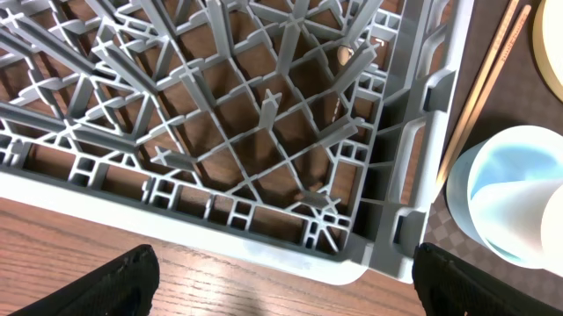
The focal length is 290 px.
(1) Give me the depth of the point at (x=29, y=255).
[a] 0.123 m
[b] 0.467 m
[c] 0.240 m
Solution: c
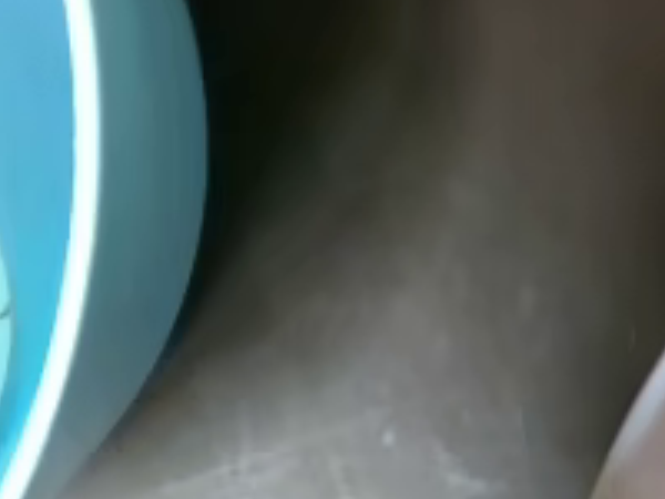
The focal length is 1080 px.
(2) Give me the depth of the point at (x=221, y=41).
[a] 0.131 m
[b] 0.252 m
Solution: a
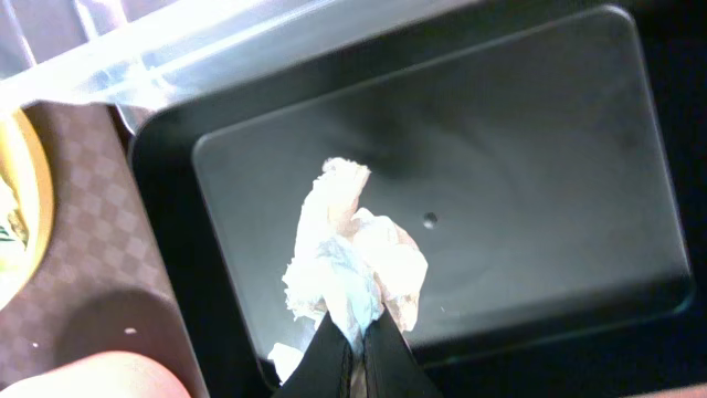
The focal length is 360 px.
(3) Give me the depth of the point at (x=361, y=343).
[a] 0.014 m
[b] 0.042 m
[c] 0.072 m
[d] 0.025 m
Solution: c
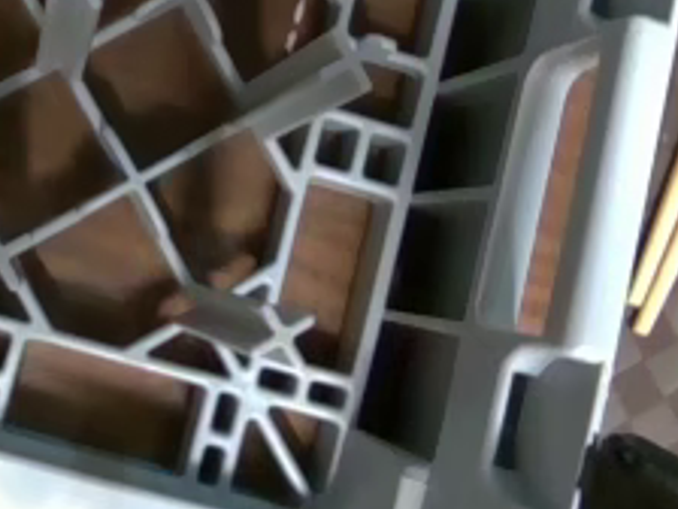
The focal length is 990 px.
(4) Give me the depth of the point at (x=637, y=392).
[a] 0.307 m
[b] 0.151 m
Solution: a
